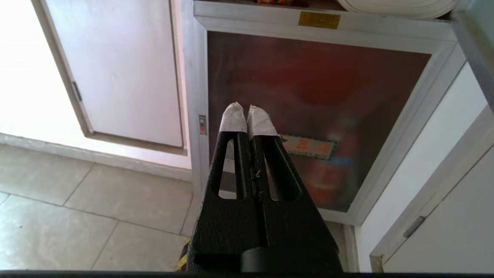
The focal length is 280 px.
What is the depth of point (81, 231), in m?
1.239
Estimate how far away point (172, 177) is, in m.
1.454
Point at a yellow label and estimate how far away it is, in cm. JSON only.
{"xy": [312, 19], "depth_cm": 66.6}
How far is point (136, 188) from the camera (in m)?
1.413
